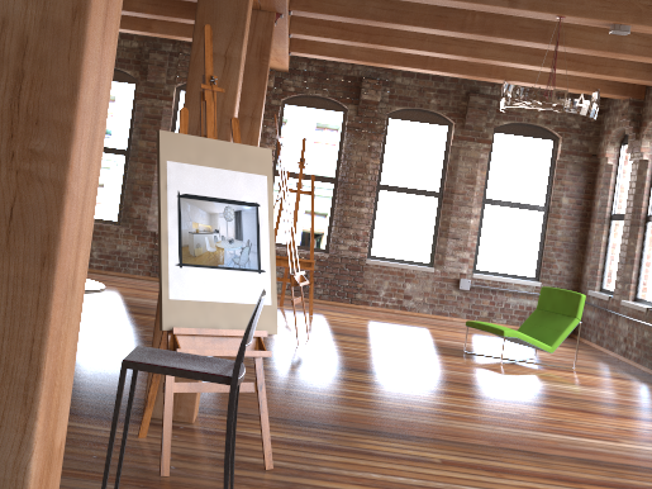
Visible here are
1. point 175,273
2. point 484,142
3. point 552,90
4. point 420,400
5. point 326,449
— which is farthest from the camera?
point 484,142

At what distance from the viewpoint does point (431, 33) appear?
10.9 meters

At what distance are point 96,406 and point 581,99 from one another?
4.69 meters

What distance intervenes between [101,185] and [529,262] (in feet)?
19.9

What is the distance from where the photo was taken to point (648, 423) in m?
8.69

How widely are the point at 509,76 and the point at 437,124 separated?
221 cm

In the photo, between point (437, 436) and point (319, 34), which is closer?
point (437, 436)

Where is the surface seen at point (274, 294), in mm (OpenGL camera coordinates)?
(-261, -250, -5625)

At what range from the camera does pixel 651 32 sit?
31.0ft

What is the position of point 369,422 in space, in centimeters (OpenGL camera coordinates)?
(27, -112, -710)

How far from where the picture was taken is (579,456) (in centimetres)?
695

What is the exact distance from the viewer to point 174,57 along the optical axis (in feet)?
50.3

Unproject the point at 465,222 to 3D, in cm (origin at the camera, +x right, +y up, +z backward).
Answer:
(192, 31, -1559)

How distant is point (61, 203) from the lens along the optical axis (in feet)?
6.10

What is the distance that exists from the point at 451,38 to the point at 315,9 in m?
2.09

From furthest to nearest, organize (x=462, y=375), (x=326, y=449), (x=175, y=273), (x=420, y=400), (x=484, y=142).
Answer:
(x=484, y=142), (x=462, y=375), (x=420, y=400), (x=326, y=449), (x=175, y=273)

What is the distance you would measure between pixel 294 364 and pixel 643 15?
4.04 meters

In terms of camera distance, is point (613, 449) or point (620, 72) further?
point (620, 72)

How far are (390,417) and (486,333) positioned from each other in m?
7.12

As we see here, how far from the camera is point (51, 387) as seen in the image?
194cm

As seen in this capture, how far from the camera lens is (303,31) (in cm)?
1206

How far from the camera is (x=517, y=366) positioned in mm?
11215

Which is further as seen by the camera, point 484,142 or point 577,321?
point 484,142
